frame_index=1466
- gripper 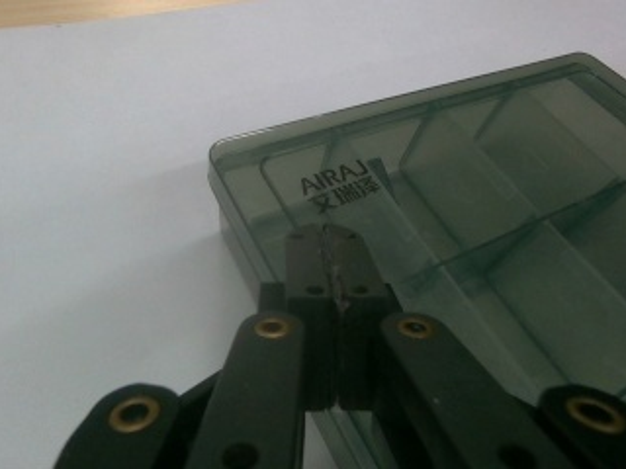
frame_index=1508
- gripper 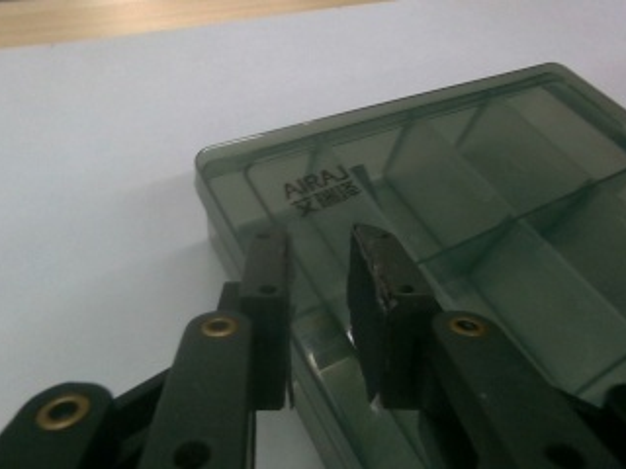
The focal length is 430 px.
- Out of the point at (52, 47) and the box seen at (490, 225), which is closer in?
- the box seen at (490, 225)
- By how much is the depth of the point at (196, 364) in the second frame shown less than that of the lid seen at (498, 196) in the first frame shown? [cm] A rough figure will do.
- 11 centimetres
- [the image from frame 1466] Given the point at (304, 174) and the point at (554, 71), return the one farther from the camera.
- the point at (554, 71)
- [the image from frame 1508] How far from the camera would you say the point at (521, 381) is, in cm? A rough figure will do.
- 6 centimetres
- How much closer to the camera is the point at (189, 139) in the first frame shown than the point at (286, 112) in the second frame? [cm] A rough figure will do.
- 4 centimetres
